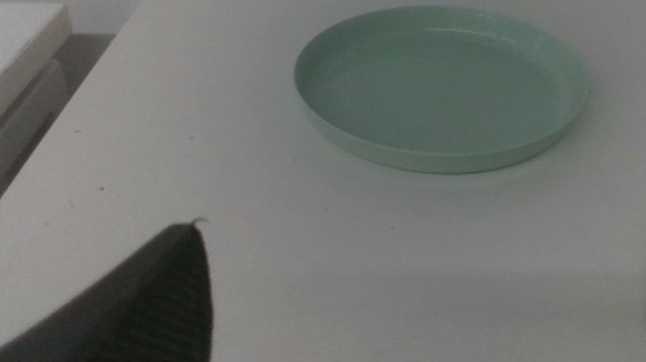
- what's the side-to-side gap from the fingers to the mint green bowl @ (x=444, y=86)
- right: 2.2 centimeters
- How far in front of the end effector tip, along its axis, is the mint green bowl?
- 34.6 centimeters
